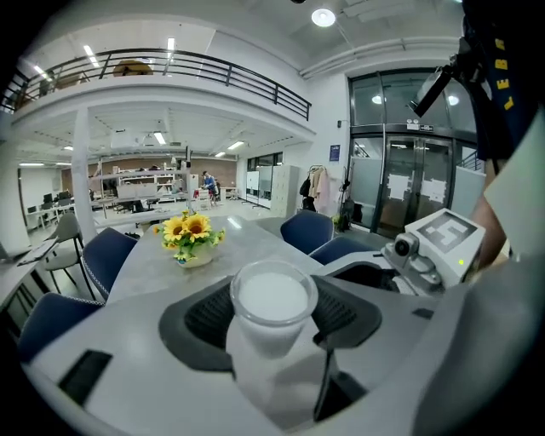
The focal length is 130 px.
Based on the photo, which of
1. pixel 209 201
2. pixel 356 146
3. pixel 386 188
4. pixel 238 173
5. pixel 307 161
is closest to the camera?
pixel 386 188

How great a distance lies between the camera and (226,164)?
5.648 metres

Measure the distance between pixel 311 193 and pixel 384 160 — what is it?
204.8 cm

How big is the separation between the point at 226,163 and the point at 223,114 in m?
3.654

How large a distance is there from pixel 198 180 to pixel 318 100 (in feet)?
18.719

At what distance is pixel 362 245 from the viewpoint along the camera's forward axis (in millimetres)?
438

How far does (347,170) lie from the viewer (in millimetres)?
3150

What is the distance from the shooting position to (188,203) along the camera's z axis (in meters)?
2.163

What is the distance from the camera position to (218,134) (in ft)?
11.961

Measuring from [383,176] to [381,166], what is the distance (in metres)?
0.268

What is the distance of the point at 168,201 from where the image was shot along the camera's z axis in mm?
5278

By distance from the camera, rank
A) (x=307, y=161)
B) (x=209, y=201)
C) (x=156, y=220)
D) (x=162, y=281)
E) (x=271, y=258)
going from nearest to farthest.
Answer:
(x=162, y=281), (x=271, y=258), (x=156, y=220), (x=307, y=161), (x=209, y=201)

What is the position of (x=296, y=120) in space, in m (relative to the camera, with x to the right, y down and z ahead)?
(0.644, -2.545, 2.933)

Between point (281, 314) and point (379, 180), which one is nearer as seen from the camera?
point (281, 314)

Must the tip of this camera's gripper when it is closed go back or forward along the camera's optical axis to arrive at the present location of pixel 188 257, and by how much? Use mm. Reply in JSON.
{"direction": "forward", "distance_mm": 204}

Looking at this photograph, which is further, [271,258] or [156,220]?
[156,220]

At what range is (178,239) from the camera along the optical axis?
0.991 ft

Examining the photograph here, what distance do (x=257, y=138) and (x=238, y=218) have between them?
4213mm

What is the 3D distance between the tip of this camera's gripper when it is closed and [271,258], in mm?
377

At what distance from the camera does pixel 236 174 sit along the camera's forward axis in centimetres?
596.2

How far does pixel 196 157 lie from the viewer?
4967 mm

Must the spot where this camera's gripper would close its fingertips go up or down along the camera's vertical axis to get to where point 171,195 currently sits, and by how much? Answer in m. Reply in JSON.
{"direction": "up", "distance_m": 0.419}

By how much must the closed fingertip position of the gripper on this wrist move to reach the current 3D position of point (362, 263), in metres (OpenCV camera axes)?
(0.101, 0.005, 0.023)

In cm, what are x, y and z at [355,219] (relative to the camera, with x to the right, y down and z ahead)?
(234.7, 9.8, 326.9)

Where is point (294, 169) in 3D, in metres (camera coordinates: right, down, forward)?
(0.704, -1.499, 4.013)

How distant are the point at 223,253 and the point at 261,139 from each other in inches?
184.74

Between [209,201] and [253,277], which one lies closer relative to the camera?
[253,277]
